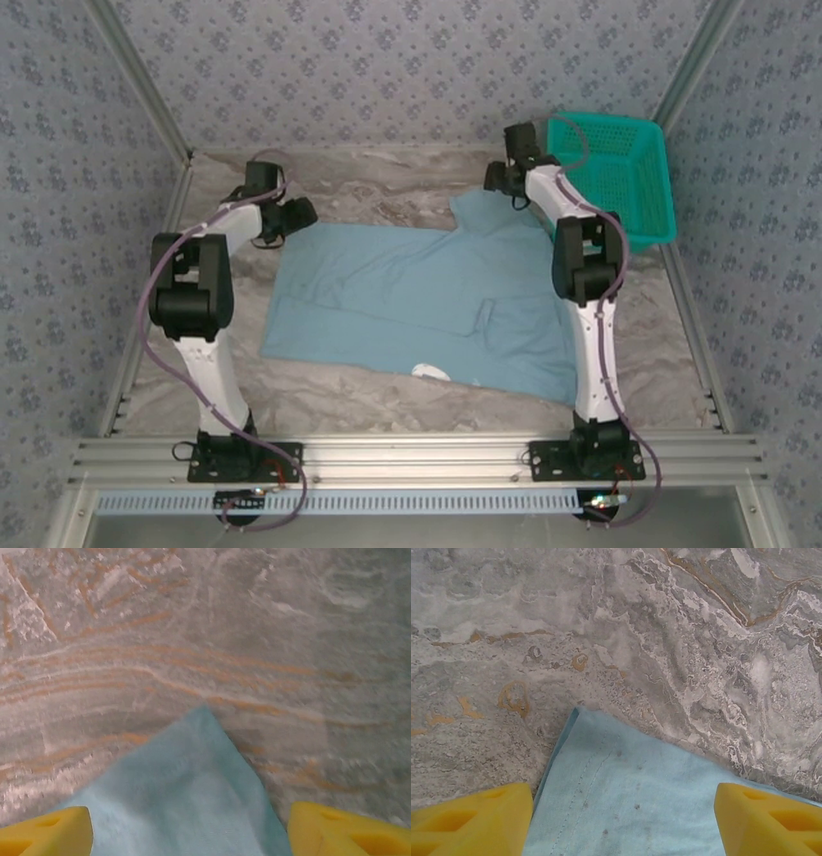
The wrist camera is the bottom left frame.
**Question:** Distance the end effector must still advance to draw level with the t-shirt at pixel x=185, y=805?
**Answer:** 22mm from the fingertips.

